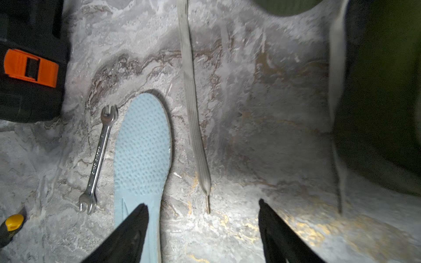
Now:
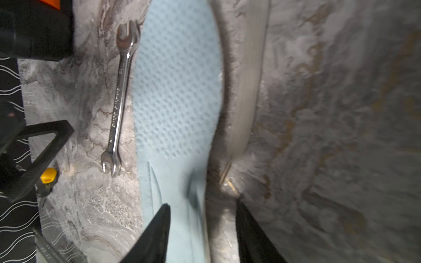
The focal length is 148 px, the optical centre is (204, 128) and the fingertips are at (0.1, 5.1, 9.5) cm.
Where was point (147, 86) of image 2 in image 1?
[125, 147]
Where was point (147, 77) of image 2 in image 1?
[126, 141]
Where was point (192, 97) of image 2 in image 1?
[154, 158]
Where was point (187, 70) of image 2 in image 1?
[152, 142]
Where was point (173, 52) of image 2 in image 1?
[144, 129]
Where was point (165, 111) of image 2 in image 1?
[136, 164]
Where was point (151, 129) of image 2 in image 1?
[126, 175]
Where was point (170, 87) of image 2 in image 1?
[141, 149]
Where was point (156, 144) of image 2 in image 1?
[129, 186]
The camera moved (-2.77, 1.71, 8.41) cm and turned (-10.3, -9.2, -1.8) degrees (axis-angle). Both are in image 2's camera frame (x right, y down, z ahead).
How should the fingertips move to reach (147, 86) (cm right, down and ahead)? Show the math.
In image 1: (125, 147)
Lens distortion: small, but non-square pixels can throw off triangulation
Depth by eye ≈ 12.0 cm
Right of the camera ≈ -4.6 cm
Down from the camera ≈ -3.2 cm
From the fingertips = (right, down, depth) - fingertips = (-4.6, -3.2, 12.0) - (0.1, 5.1, 9.5) = (-4.7, -8.3, 2.5) cm
Would the fingertips close on that exact spot? no
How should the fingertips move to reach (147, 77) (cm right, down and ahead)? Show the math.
In image 1: (126, 141)
Lens distortion: small, but non-square pixels can throw off triangulation
Depth by eye ≈ 11.8 cm
Right of the camera ≈ -4.5 cm
Down from the camera ≈ -3.8 cm
From the fingertips = (right, down, depth) - fingertips = (-4.5, -3.8, 11.8) - (0.1, 5.1, 9.5) = (-4.6, -8.9, 2.3) cm
Would the fingertips close on that exact spot? no
